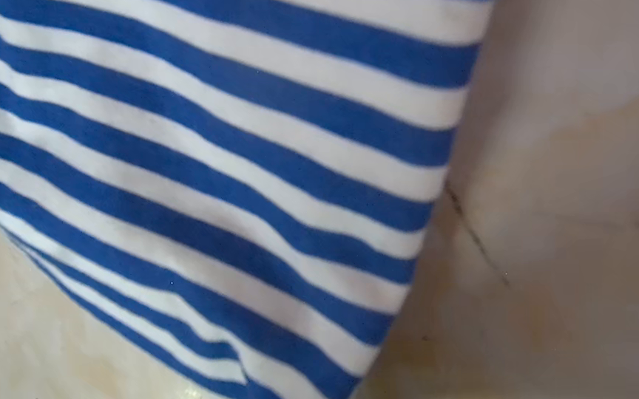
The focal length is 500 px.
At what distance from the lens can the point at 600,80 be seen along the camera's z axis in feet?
0.206

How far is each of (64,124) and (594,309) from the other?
0.310 feet

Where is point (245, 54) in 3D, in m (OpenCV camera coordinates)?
(-0.011, -0.020, 0.071)

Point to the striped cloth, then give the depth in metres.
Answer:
[109, 46], 0.082 metres

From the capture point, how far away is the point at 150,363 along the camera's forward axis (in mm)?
140

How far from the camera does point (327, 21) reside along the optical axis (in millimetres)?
64

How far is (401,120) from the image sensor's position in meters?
0.067

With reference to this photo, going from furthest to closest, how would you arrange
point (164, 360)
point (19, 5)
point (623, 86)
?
point (164, 360), point (19, 5), point (623, 86)

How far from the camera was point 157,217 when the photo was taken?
9.3cm

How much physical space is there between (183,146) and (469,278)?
52 mm

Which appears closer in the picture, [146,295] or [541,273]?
[541,273]

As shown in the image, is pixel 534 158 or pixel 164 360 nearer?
pixel 534 158

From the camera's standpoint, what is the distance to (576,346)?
7.6cm

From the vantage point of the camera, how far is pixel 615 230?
6.8 centimetres

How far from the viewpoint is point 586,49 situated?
6.2 cm

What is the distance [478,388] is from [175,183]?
62mm

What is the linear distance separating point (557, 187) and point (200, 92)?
0.178 feet

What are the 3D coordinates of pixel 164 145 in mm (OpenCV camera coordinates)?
(-28, -9, 87)
